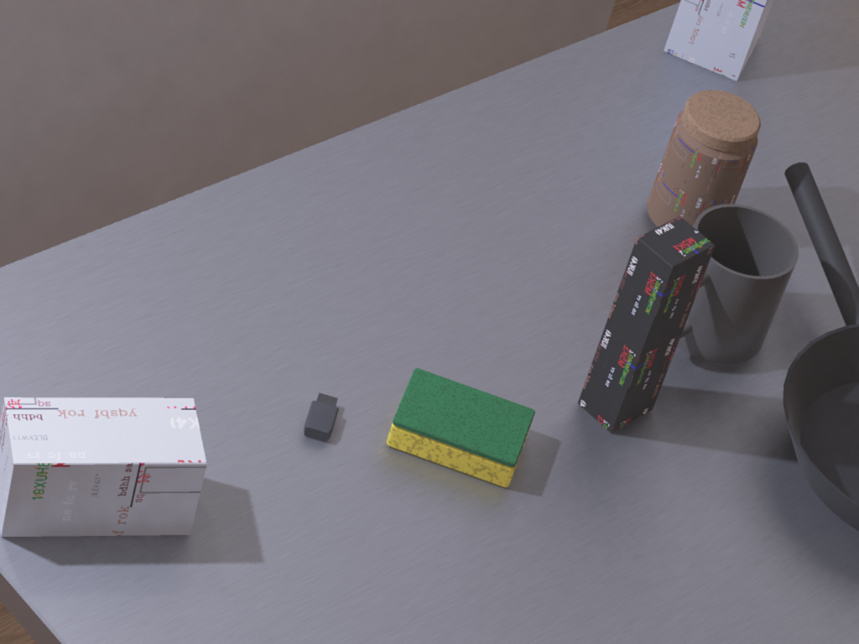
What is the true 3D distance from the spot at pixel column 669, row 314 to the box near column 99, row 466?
My estimate is 1.5 ft.
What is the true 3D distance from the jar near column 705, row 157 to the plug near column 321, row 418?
My estimate is 1.4 ft.
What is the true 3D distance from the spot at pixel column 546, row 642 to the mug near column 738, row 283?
My estimate is 1.2 ft.
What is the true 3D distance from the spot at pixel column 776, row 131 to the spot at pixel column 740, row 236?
My estimate is 0.8 ft.
